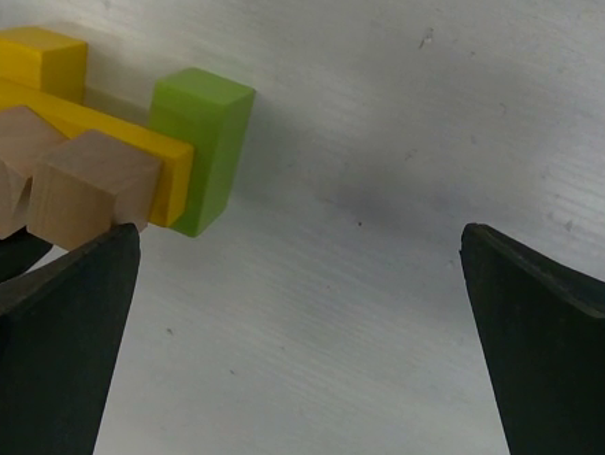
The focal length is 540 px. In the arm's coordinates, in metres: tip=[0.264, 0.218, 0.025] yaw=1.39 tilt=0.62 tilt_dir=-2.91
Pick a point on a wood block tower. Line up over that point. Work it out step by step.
Wood block tower: pixel (92, 137)
Going straight down, the gripper lands at: (335, 177)
Gap right in the picture ≈ -0.061 m
Gap up in the picture ≈ 0.021 m
Picture right, in the arm's axes = (cos(yaw), sin(yaw)) = (cos(1.39), sin(1.39)) = (0.180, 0.984)
Picture up, in the arm's axes = (-sin(yaw), cos(yaw)) = (-0.984, 0.180)
Move = gap right × picture right + gap up × picture up = -0.061 × (0.180, 0.984) + 0.021 × (-0.984, 0.180) = (-0.032, -0.056) m
Goal = tip + move = (0.264, 0.218) + (-0.032, -0.056) = (0.232, 0.162) m
Distance to move = √((-0.032)² + (-0.056)²) = 0.064 m
Lined up before the move (within 0.02 m)? 0.064 ≥ 0.02, so no
